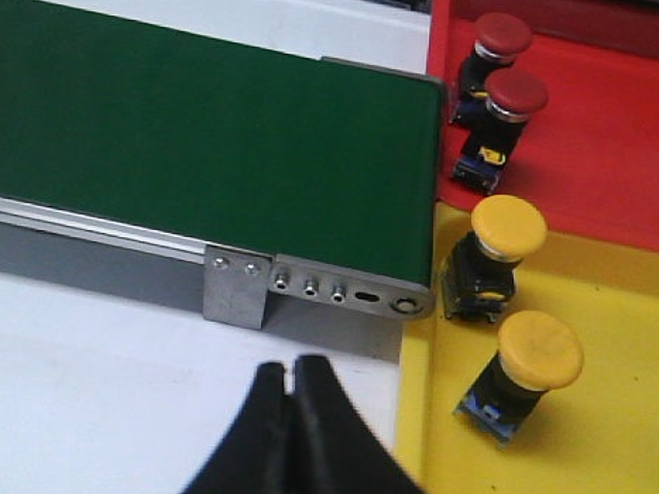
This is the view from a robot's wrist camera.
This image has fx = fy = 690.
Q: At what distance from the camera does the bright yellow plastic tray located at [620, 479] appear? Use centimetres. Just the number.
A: 35
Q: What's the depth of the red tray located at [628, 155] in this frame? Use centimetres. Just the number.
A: 49
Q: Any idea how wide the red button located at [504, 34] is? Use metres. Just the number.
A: 0.03
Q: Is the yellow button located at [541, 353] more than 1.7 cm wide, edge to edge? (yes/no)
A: Yes.
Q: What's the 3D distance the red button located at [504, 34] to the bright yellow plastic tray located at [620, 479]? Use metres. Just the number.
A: 0.26
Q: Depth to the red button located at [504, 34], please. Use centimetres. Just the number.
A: 44
